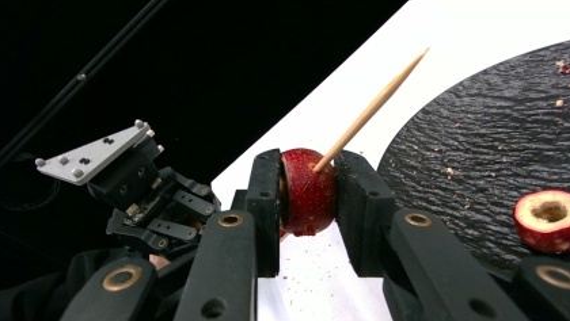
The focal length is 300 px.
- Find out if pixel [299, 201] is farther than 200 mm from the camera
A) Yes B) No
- B
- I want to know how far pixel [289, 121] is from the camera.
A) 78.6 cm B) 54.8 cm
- B
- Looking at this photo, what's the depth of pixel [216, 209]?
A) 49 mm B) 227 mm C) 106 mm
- B
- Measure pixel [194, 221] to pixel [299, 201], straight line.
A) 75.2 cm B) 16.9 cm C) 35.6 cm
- B
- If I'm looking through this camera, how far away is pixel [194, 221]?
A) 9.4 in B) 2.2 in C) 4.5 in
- A
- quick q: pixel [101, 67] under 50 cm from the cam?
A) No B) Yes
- A
